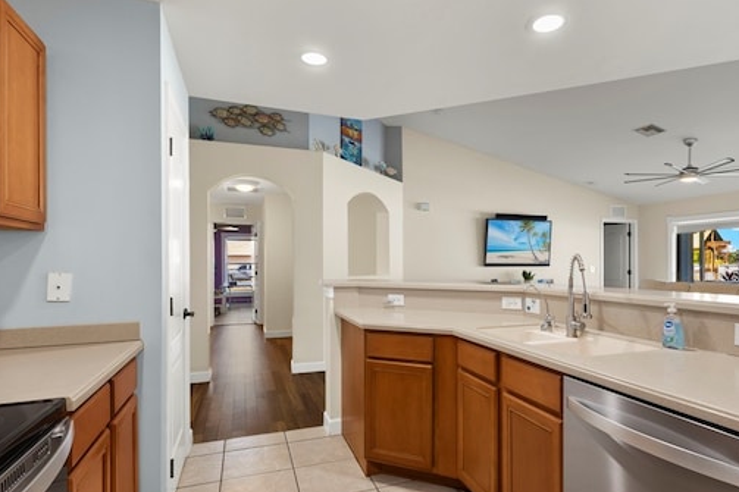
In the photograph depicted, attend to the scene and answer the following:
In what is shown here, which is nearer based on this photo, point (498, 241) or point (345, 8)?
point (345, 8)

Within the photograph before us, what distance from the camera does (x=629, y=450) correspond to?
3.75 ft

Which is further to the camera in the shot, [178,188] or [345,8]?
[178,188]

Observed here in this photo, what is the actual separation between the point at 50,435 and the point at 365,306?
2103 mm

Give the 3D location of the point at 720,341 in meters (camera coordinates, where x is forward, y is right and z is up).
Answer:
(1.47, 1.36, -0.37)

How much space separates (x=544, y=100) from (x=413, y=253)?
290 cm

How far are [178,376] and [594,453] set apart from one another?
2294 mm

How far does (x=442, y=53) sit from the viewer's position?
2.31 metres

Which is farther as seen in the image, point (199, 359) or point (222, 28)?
point (199, 359)

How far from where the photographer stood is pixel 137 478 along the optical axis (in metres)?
1.88

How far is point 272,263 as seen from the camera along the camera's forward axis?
23.9 feet

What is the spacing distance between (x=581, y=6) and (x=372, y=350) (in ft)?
6.54

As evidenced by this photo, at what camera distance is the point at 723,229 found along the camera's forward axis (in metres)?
6.84

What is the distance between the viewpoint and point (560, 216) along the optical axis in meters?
7.74

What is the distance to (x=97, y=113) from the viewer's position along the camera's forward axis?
75.6 inches

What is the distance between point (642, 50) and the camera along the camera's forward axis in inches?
86.1

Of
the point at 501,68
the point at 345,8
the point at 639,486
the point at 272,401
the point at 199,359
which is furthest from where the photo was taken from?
the point at 199,359

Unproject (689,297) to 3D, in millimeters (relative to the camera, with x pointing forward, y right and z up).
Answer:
(1662, 1384, -222)

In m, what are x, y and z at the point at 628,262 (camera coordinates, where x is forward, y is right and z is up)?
(8.39, 5.55, -0.35)

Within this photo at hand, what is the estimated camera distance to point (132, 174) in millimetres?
1952

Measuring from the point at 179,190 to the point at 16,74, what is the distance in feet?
3.52

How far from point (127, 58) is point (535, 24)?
6.17 ft

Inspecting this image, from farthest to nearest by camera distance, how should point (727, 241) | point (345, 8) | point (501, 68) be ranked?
point (727, 241) > point (501, 68) > point (345, 8)
